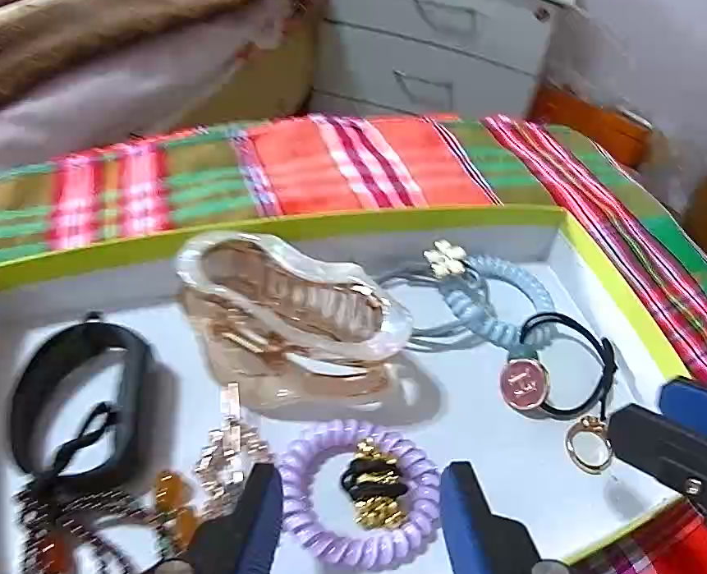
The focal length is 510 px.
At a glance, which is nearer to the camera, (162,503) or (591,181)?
(162,503)

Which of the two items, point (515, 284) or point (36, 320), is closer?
point (36, 320)

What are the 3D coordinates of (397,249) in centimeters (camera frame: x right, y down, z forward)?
(1.9, -1.7, 22.3)

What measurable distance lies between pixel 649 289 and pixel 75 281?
0.298 metres

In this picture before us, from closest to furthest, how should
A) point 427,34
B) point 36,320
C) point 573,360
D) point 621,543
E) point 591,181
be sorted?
point 621,543
point 36,320
point 573,360
point 591,181
point 427,34

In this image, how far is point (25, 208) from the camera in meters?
0.227

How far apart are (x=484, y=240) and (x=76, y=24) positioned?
1.570 ft

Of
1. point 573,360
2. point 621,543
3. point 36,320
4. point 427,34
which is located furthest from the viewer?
point 427,34

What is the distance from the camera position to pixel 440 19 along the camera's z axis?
2.431 feet

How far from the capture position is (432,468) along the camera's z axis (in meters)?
0.158

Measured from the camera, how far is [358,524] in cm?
14.9

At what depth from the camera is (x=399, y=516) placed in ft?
0.480

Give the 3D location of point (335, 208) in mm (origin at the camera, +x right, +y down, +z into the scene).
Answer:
(-9, -39, 251)

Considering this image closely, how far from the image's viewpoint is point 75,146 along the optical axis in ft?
1.382

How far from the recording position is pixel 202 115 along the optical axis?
617 mm

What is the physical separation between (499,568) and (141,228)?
0.213 meters

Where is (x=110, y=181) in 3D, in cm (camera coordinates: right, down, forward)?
(-13.3, -6.1, 25.2)

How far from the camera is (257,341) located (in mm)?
161

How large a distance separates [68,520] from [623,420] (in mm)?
174

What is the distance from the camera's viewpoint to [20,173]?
246 mm

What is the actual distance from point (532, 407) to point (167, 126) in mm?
529

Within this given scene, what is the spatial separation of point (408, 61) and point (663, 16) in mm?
739
